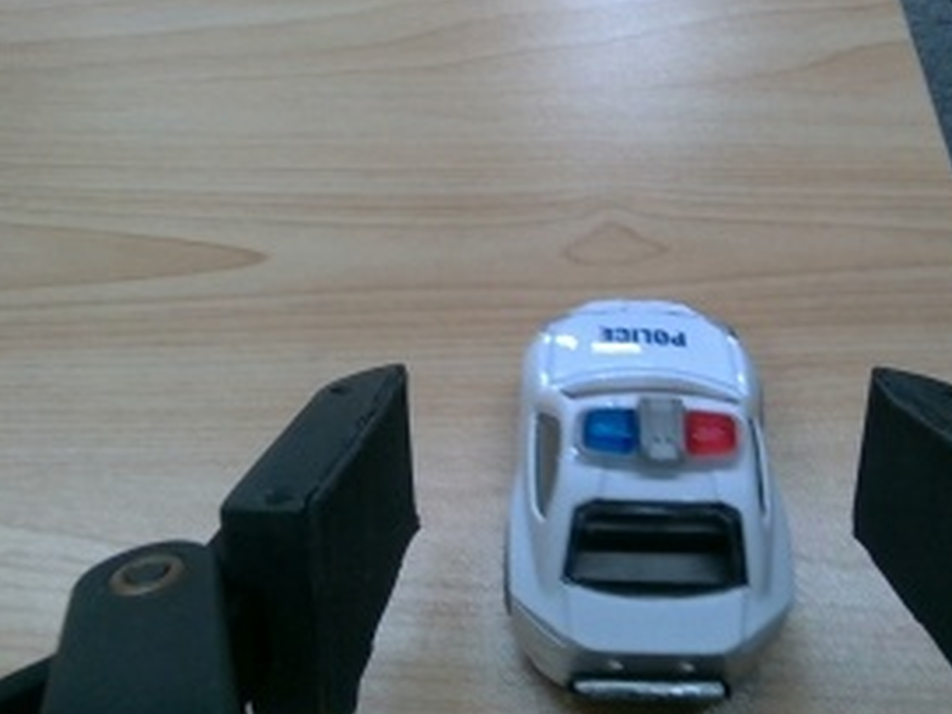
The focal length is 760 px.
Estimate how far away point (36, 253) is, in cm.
15.9
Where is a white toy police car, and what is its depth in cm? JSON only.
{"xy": [649, 544], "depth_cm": 10.1}
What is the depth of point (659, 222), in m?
0.165
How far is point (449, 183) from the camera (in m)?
0.169
